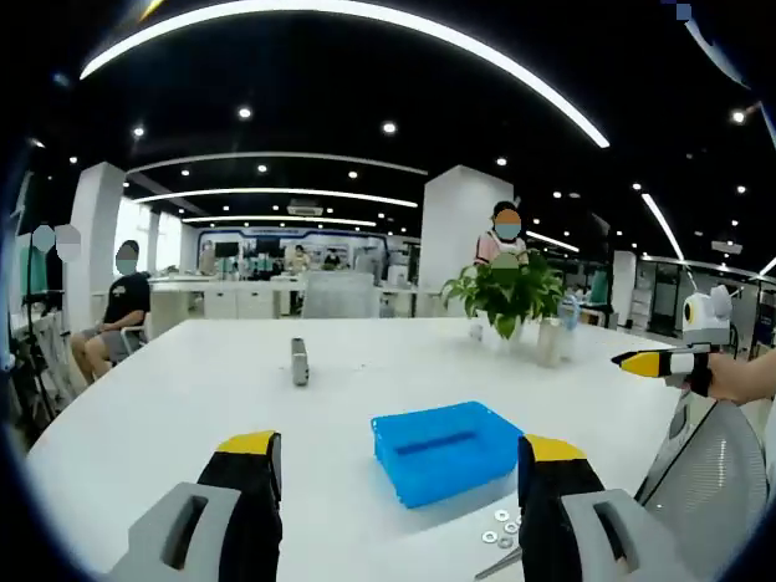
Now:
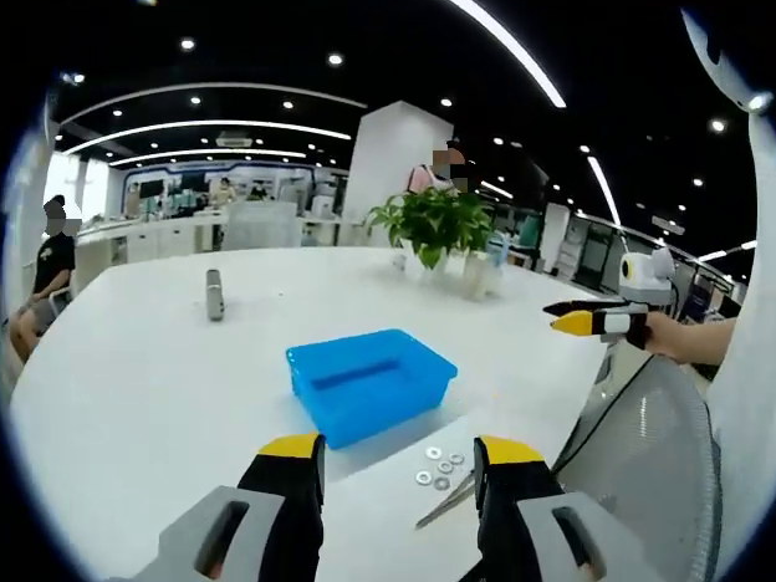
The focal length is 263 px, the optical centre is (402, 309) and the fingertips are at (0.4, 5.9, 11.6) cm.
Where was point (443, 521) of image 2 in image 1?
[501, 575]
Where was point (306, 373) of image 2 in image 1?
[389, 441]
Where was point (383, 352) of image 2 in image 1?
[462, 423]
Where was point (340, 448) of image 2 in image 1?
[415, 507]
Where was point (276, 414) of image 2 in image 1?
[359, 477]
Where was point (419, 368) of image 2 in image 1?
[495, 438]
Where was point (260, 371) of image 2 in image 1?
[344, 437]
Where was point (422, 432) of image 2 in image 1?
[492, 496]
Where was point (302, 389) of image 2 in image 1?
[384, 455]
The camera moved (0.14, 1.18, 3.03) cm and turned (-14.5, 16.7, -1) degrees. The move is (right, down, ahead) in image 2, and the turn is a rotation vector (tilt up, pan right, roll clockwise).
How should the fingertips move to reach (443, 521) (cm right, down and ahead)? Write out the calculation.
In image 1: (501, 575)
Lens distortion: too large to triangulate
Depth by eye ≈ 16.3 cm
Right of the camera ≈ 3.3 cm
Down from the camera ≈ 17.5 cm
Offset = (right, down, depth) − fingertips = (3.3, 17.5, 16.3) − (0.4, 5.9, 11.6) = (2.9, 11.6, 4.7) cm
Between the fingers? no
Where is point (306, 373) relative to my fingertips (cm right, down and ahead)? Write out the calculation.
In image 1: (389, 441)
Lens distortion: small
With the camera's turn undone = (389, 441) rotated by (14.5, -16.7, 1) degrees = (311, 369)
Shift in x = 311 − 306 = 5 px, too small to triangulate
Depth by eye ≈ 29.1 cm
Right of the camera ≈ -11.4 cm
Down from the camera ≈ 7.6 cm
Offset = (right, down, depth) − fingertips = (-11.4, 7.6, 29.1) − (0.4, 5.9, 11.6) = (-11.8, 1.7, 17.5) cm
Between the fingers? no
